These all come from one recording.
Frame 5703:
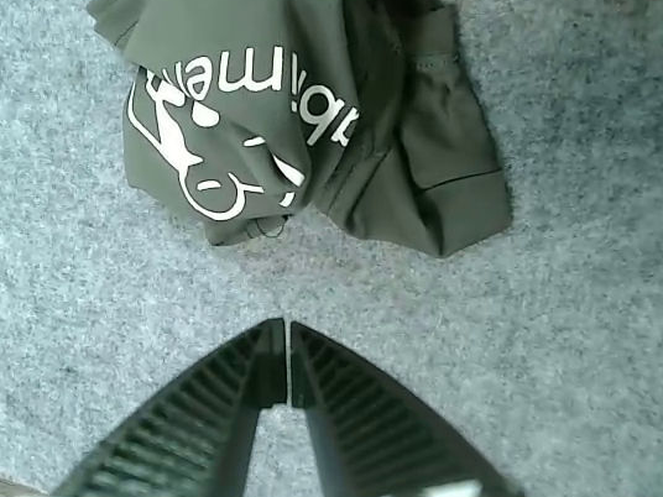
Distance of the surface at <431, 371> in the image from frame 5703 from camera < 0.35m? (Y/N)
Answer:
Y.
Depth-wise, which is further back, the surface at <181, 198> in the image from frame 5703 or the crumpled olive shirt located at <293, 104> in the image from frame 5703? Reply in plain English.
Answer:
The surface at <181, 198> in the image from frame 5703 is the farther one.
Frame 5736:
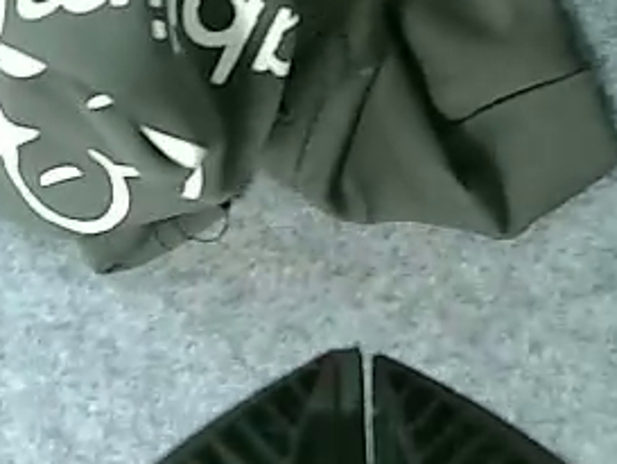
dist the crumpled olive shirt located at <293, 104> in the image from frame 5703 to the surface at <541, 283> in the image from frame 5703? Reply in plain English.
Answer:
Best guess: 0.136m.
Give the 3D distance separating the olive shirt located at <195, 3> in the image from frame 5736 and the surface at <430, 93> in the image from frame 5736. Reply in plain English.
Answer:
Somewhere around 0.068m.
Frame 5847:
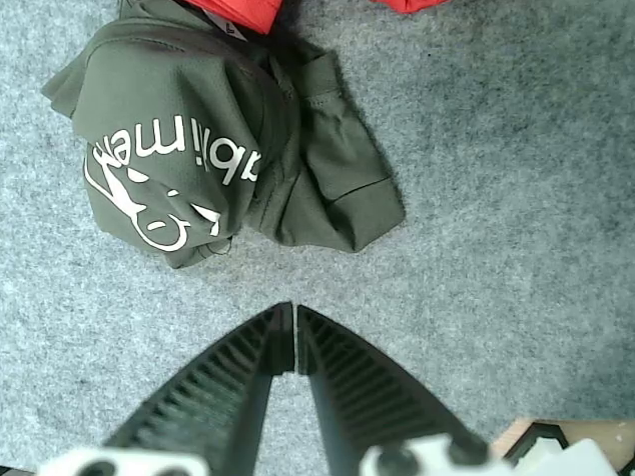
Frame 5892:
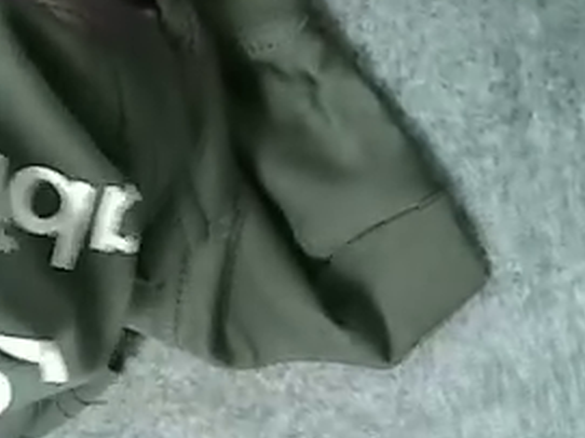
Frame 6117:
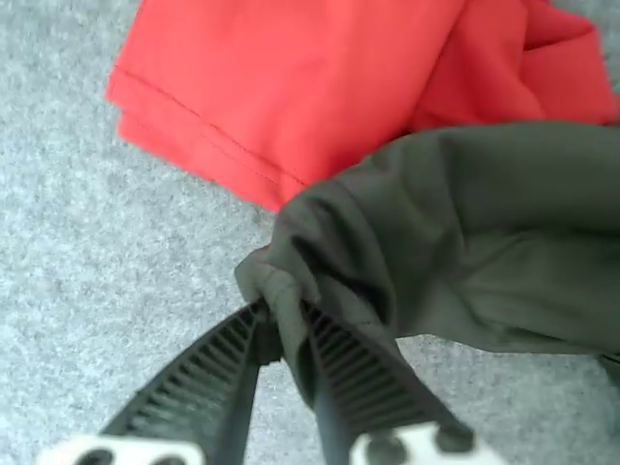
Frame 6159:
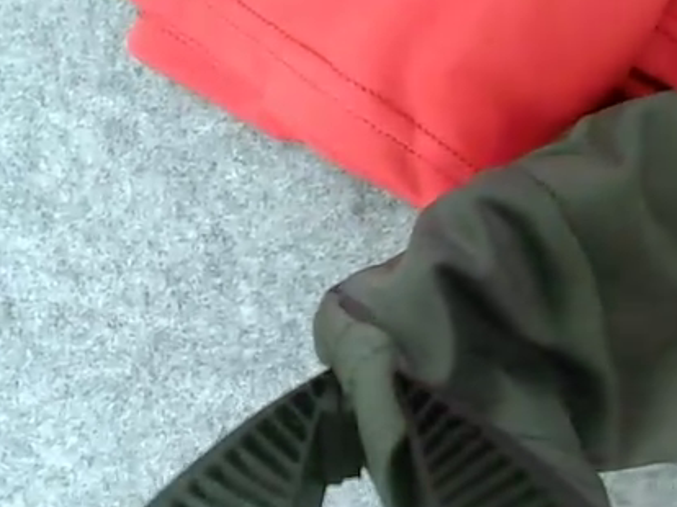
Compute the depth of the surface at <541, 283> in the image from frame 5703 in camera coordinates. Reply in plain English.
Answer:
The surface at <541, 283> in the image from frame 5703 sits about 0.237m away.
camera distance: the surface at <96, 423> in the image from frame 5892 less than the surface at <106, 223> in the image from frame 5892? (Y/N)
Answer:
N.
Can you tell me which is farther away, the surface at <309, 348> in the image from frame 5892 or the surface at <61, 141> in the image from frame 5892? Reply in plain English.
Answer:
the surface at <309, 348> in the image from frame 5892
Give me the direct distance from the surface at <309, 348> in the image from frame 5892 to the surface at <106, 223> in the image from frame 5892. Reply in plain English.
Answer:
It comes to 0.064m.
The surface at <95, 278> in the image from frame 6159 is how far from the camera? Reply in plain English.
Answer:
It's about 0.257m away.
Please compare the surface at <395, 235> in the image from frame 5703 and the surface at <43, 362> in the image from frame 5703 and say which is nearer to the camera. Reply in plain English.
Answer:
The surface at <395, 235> in the image from frame 5703.
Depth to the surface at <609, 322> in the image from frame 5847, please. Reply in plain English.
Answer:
0.228m, roughly.
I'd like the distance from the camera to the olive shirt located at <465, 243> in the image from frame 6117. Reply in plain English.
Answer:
About 0.180m from the camera.
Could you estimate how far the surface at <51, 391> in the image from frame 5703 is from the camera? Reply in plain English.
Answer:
Depth: 0.305m.
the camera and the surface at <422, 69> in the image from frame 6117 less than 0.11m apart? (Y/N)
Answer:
N.
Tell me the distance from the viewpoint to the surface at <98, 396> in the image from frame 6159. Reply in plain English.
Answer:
That's 0.263m.
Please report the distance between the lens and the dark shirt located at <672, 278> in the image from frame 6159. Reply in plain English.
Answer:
It's 0.167m away.
